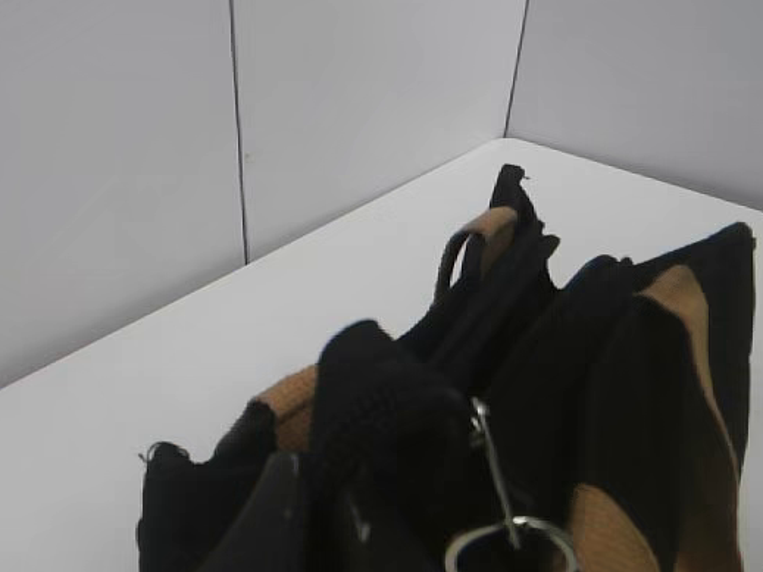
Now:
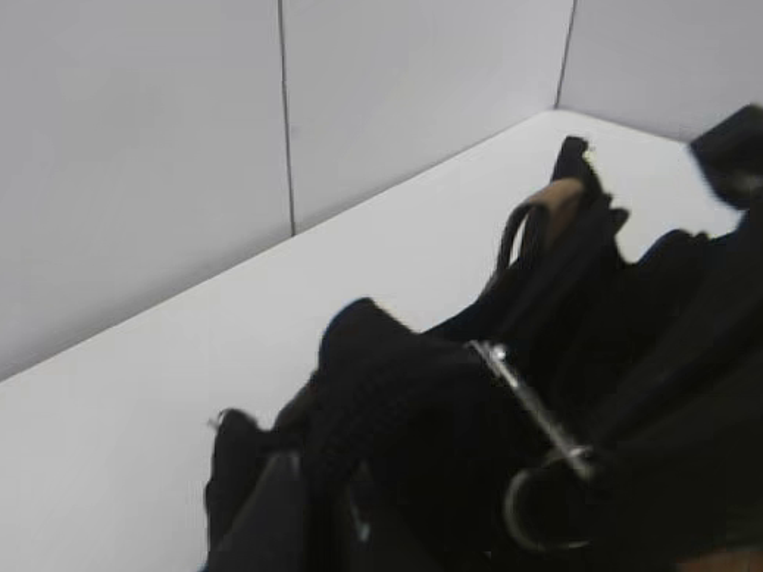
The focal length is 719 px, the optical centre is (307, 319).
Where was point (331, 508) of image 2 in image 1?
on the gripper
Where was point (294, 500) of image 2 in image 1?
on the gripper
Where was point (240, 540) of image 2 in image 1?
on the gripper
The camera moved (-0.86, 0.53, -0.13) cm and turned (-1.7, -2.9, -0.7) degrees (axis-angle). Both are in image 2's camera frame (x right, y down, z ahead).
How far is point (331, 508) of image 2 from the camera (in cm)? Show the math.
Same point in image 1: it moves with the camera, so can't triangulate
Depth: about 9.9 cm
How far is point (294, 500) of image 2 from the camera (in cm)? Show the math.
Same point in image 1: it moves with the camera, so can't triangulate
Depth: about 9.8 cm
